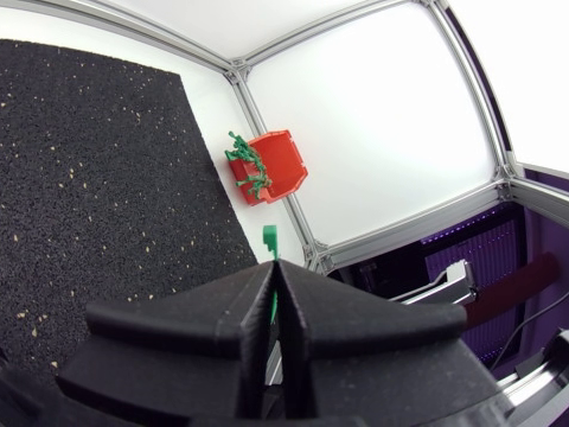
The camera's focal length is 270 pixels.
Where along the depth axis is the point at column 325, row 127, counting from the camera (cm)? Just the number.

82.2

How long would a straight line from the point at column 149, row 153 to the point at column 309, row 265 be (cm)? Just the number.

63.2

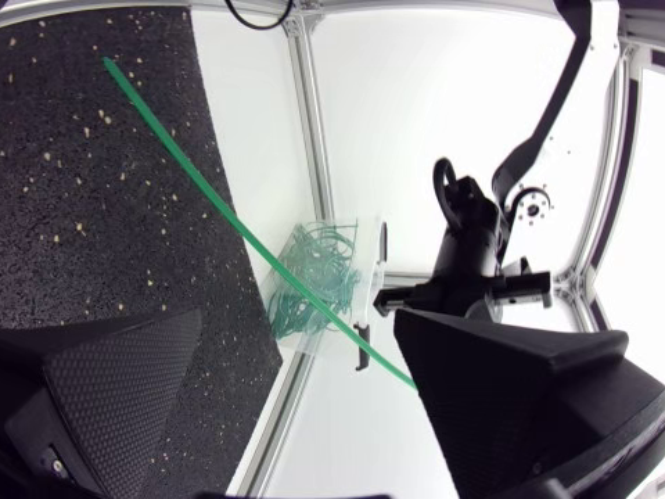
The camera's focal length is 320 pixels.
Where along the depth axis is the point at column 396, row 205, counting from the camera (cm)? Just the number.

77.1

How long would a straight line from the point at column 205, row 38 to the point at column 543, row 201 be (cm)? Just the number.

40.8

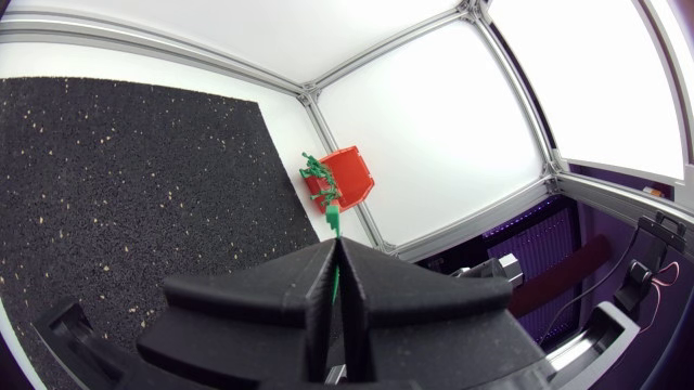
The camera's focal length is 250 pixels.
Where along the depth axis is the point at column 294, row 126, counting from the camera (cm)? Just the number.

75.9

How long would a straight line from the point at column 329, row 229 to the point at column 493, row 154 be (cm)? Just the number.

62.9

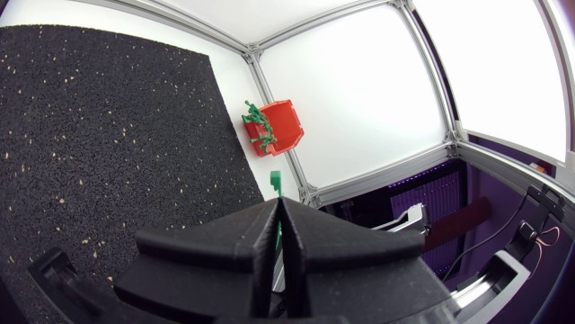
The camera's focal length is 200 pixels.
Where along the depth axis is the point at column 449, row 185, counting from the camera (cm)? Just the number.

204.1

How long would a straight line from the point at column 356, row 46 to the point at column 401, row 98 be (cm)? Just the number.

28.9

